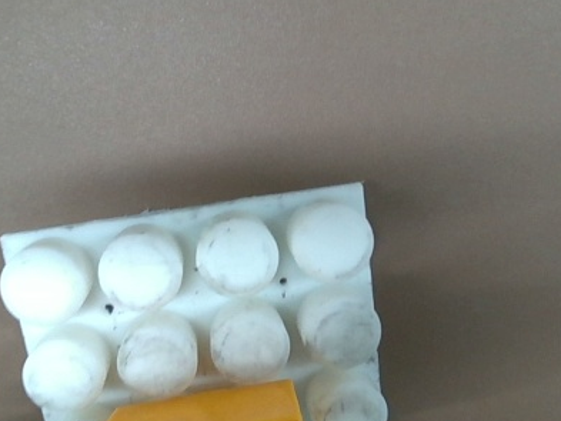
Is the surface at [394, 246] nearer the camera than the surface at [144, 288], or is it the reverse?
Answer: The surface at [144, 288]
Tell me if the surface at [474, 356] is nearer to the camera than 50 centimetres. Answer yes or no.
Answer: Yes
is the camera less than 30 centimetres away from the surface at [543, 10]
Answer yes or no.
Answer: Yes
